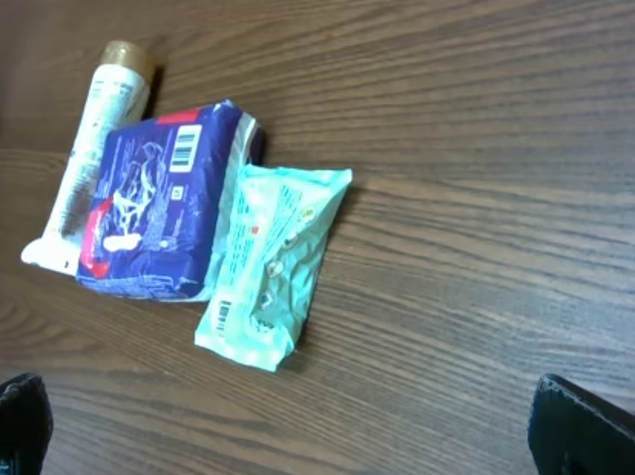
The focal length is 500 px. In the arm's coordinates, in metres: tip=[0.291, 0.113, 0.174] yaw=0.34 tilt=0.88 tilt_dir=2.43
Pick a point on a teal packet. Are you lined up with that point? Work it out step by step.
Teal packet: at (289, 198)
Going straight down, the gripper lands at: (482, 387)
Gap right in the image ≈ -0.096 m
Gap up in the image ≈ 0.109 m
Image right, in the arm's axes = (cos(yaw), sin(yaw)) = (cos(0.34), sin(0.34)) = (0.943, 0.333)
Image up, in the arm's axes = (-sin(yaw), cos(yaw)) = (-0.333, 0.943)
Move = gap right * image right + gap up * image up = -0.096 * (0.943, 0.333) + 0.109 * (-0.333, 0.943) = (-0.127, 0.071) m
Target = tip + move = (0.291, 0.113) + (-0.127, 0.071) = (0.164, 0.184) m
Length of the move = sqrt((-0.127)^2 + 0.071^2) = 0.145 m
Lined up (within 0.02 m)? 0.145 >= 0.02, so no
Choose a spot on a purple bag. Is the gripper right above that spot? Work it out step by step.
Purple bag: at (177, 155)
Going straight down, the gripper lands at: (482, 387)
Gap right in the image ≈ -0.165 m
Gap up in the image ≈ 0.144 m
Image right, in the arm's axes = (cos(yaw), sin(yaw)) = (cos(0.34), sin(0.34)) = (0.943, 0.333)
Image up, in the arm's axes = (-sin(yaw), cos(yaw)) = (-0.333, 0.943)
Move = gap right * image right + gap up * image up = -0.165 * (0.943, 0.333) + 0.144 * (-0.333, 0.943) = (-0.204, 0.081) m
Target = tip + move = (0.291, 0.113) + (-0.204, 0.081) = (0.087, 0.194) m
Length of the move = sqrt((-0.204)^2 + 0.081^2) = 0.219 m
Lined up (within 0.02 m)? 0.219 >= 0.02, so no
